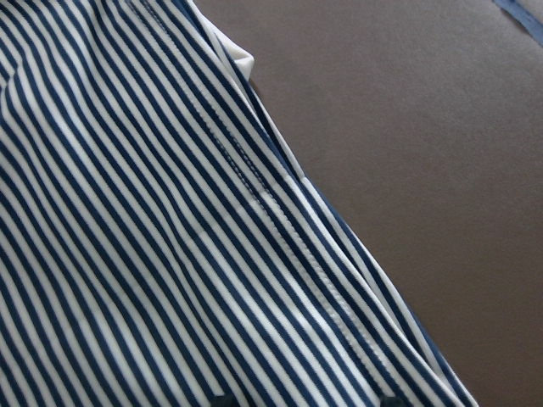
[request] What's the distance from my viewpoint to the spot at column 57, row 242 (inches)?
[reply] 6.6 inches
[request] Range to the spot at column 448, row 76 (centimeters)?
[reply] 19.9 centimeters
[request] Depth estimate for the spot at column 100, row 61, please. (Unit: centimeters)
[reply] 19.0 centimeters
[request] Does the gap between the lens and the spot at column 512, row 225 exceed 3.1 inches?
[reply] Yes
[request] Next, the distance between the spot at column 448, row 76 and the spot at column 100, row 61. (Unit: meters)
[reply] 0.173 meters
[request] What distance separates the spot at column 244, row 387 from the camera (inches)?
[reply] 6.0 inches
